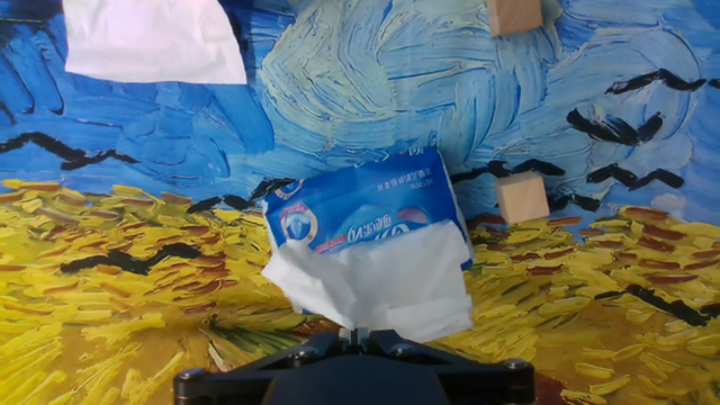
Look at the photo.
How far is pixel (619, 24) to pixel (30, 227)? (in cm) 48.8 centimetres
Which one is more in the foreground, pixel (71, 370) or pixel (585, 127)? pixel (585, 127)
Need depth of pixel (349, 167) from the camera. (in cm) 37.1 centimetres
